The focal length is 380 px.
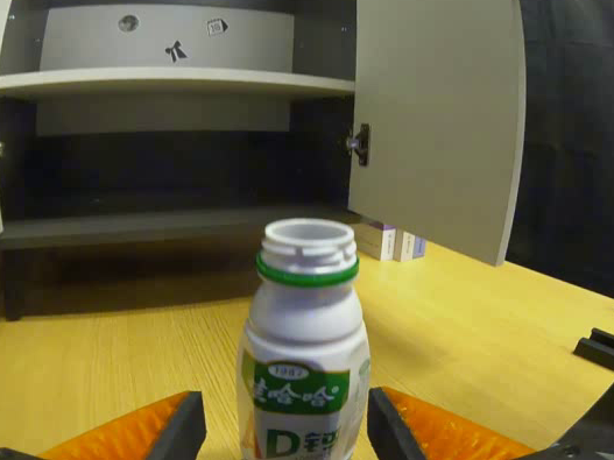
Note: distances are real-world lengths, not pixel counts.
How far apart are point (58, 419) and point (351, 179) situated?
1.599 ft

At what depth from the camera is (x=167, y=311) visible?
1.499 feet

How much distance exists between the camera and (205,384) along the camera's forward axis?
327 millimetres

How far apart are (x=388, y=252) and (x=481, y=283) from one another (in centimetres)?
19.4

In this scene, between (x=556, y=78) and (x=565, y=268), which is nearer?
(x=556, y=78)

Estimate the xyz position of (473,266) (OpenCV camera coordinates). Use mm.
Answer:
(337, 84, 698)

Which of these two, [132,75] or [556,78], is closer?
[132,75]

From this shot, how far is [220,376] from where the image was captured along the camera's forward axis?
34.3cm

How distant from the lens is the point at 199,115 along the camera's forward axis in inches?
25.67

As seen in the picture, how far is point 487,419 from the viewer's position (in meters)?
0.28

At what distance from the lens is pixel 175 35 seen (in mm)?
599

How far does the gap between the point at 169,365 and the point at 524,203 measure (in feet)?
3.92

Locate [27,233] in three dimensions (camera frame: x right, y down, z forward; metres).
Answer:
(-0.334, 0.007, 0.356)

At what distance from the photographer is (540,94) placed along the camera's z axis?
987 millimetres

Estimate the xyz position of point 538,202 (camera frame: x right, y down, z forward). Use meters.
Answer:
(0.806, -0.104, 1.112)

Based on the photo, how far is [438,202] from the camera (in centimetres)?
39.1

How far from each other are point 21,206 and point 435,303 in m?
0.67

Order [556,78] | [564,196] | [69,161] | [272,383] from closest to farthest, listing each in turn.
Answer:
[272,383]
[69,161]
[556,78]
[564,196]

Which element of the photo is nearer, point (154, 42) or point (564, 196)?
point (154, 42)

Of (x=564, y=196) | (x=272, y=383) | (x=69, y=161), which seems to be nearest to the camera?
(x=272, y=383)

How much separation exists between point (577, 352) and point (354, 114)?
48.8 centimetres

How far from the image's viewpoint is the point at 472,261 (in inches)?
28.60

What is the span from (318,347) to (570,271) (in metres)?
1.46
